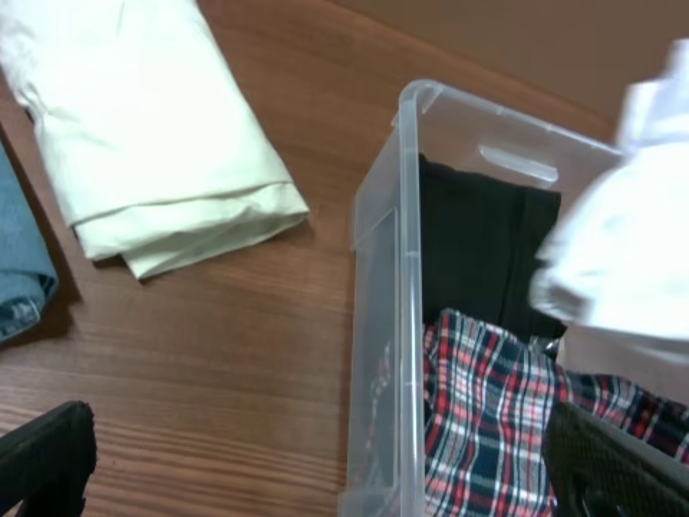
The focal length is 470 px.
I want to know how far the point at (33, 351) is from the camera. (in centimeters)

about 30.7cm

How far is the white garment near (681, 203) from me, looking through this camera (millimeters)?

about 270mm

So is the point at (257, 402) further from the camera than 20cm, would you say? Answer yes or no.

yes

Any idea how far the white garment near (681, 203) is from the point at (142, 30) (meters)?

about 0.410m

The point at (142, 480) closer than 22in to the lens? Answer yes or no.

yes

